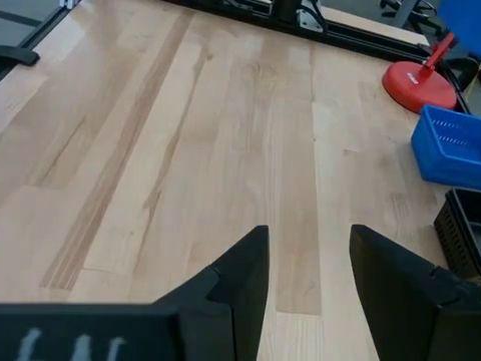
### Gripper needs to go left or right to reach the blue basket located at 469,168?
(A) right
(B) left
(A)

### Is the blue basket located at 469,168 beyond where the jaws end up after a 220mm advance along their pointing direction?
(A) Yes
(B) No
(A)

